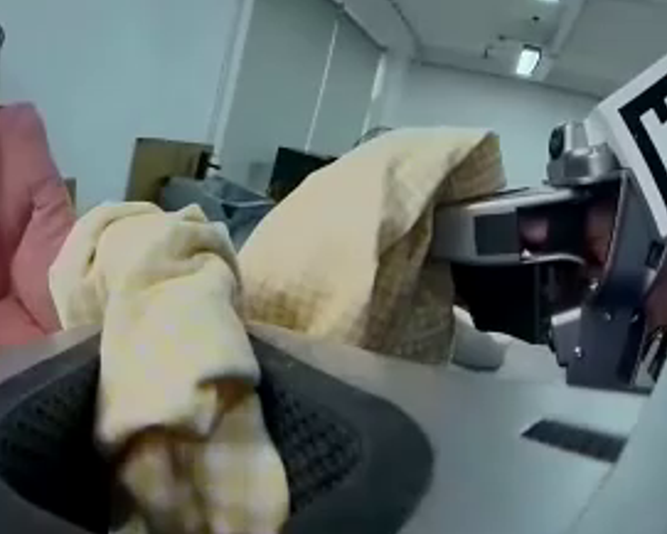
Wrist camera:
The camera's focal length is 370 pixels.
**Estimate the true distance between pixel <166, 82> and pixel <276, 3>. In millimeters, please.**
1432

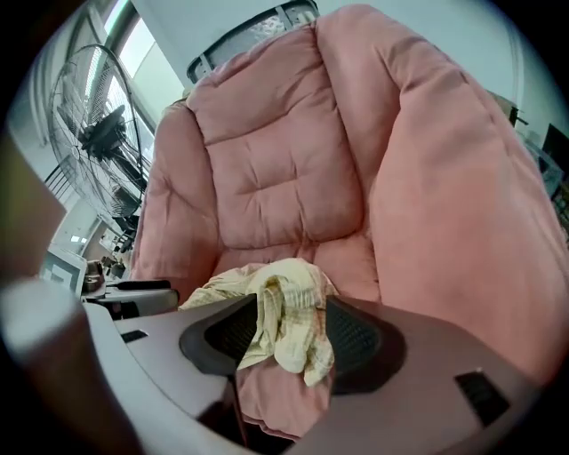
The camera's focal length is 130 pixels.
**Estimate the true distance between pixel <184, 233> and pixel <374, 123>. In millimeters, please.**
422

